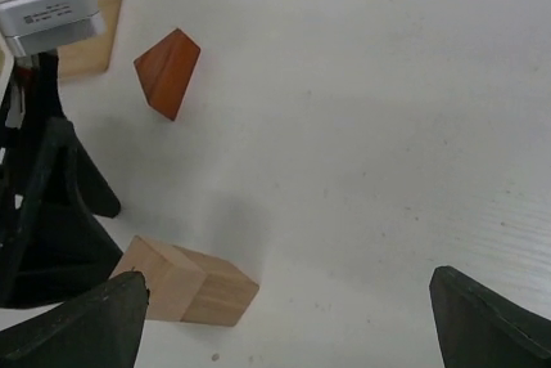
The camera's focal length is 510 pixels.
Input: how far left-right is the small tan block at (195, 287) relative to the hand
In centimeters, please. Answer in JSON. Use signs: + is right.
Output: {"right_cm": -5.0}
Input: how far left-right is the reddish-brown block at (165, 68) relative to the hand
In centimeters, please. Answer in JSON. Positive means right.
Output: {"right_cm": -9.1}
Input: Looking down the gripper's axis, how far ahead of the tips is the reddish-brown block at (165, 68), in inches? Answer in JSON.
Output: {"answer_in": 8.8}
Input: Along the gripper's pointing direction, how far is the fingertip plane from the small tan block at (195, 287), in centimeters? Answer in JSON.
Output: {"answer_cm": 5.5}
